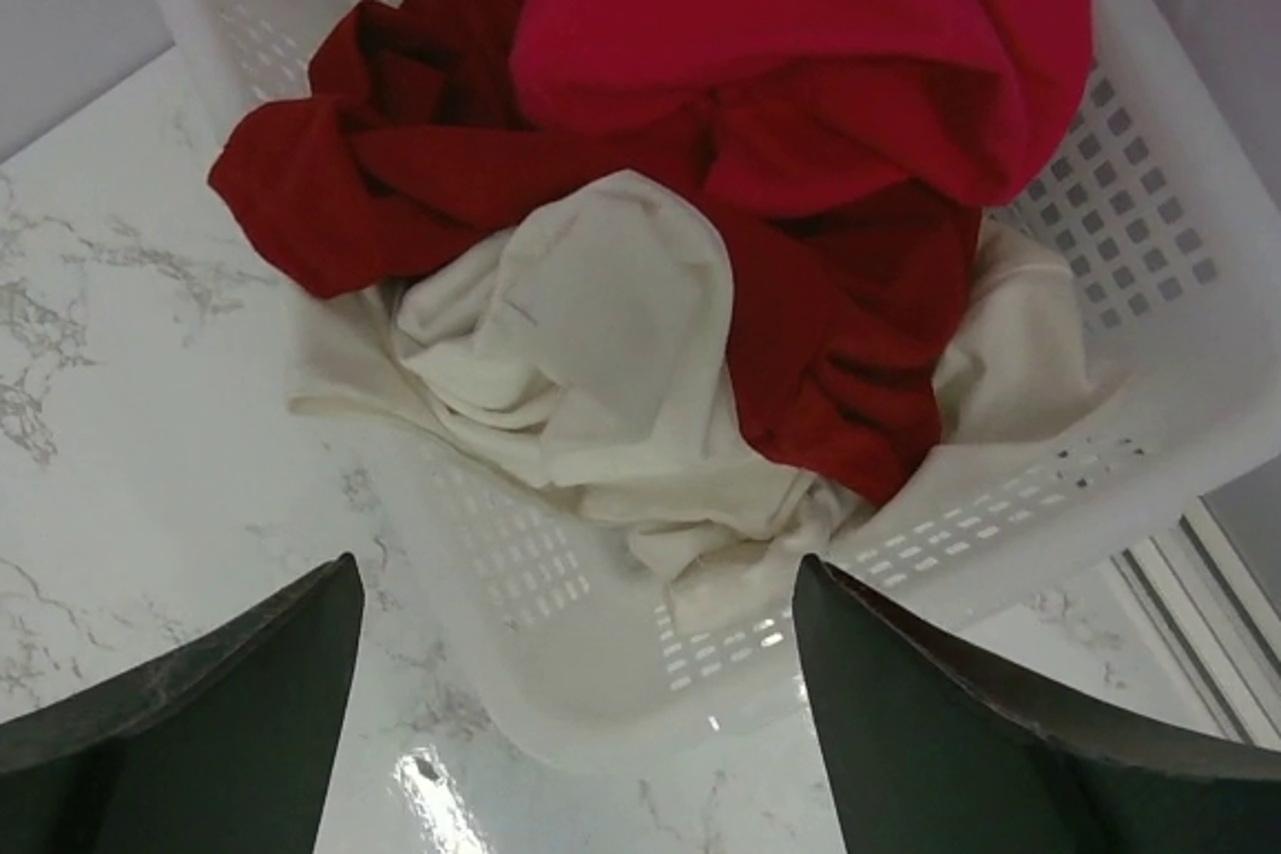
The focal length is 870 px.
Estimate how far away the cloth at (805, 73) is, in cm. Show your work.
Physical span ≈ 16.7 cm
Opposite edges: (514, 73), (1087, 73)
Apparent span = 1087 - 514 = 573 px
Depth = focal length · physical span / apparent span = 870 · 16.7 / 573 = 25.4 cm
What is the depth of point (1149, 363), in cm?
27.4
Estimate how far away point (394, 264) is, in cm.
25.1
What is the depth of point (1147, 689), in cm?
33.4
